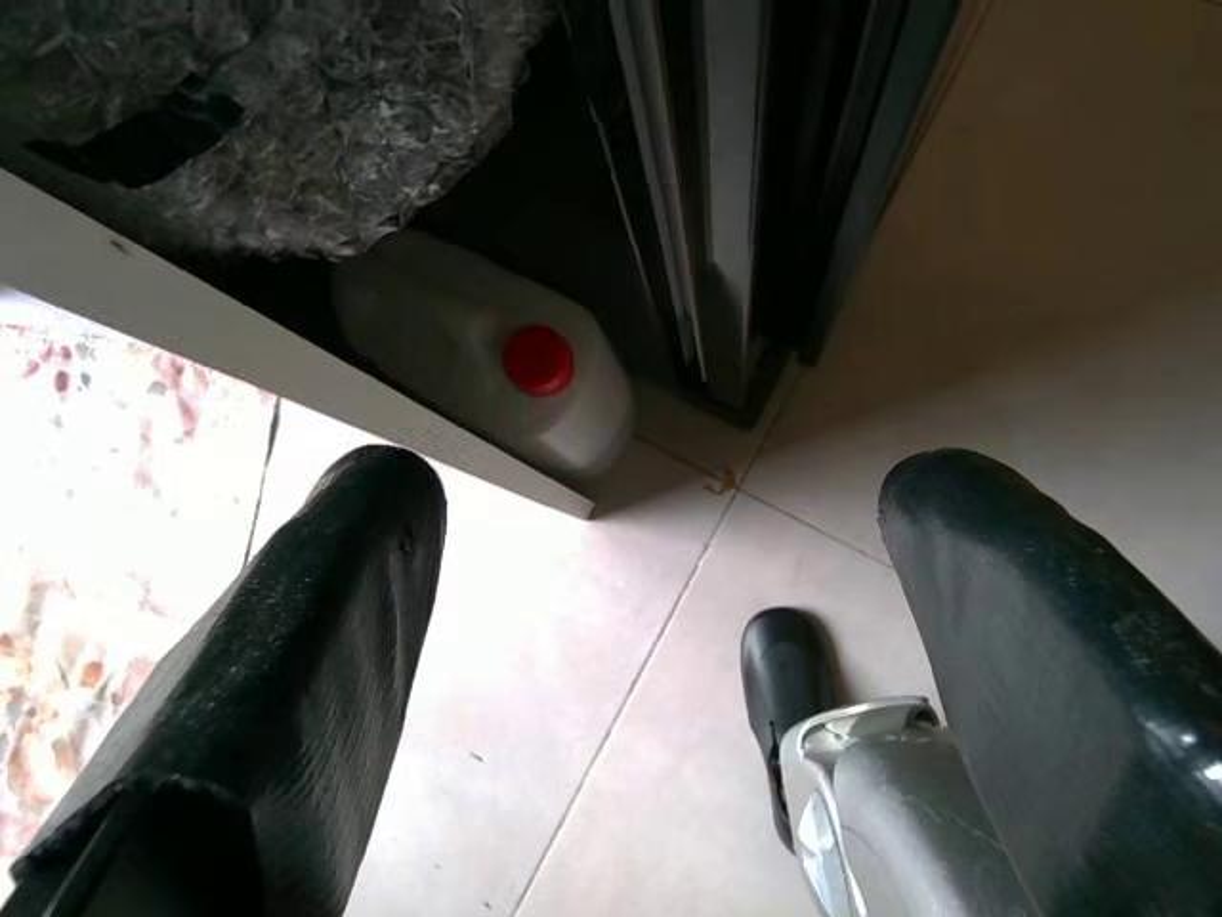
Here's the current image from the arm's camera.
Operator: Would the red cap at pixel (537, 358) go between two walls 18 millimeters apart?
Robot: nope
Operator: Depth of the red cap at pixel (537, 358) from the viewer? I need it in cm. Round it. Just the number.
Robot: 47
